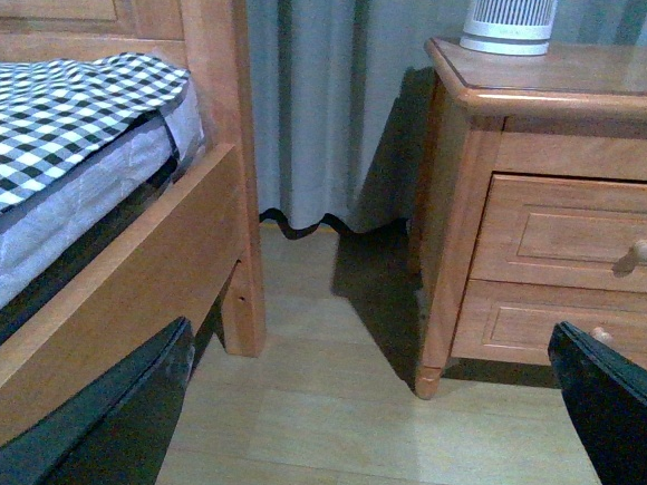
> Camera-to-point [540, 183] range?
~19.0 in
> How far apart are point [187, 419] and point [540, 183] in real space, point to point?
~22.6 in
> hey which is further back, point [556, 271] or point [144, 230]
Point [556, 271]
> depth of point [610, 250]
~20.2 in
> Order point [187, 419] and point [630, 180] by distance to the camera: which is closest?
Point [630, 180]
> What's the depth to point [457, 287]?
~21.8 in
